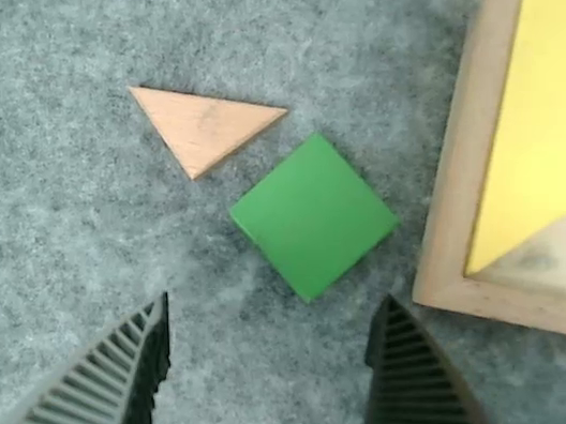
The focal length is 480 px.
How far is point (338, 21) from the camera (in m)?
0.149
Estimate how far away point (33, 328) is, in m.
0.163
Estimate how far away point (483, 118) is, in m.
0.134
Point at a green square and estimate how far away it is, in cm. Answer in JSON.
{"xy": [314, 215], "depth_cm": 14.2}
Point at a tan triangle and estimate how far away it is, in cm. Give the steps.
Location: (204, 126)
Endpoints: (197, 177), (208, 98)
Apparent size = sqrt((208 - 197)**2 + (177 - 98)**2) = 80 px
True size ~ 2.5 cm
Distance from the camera = focal length * true size / apparent size = 480 * 2.5 / 80 = 15.0 cm
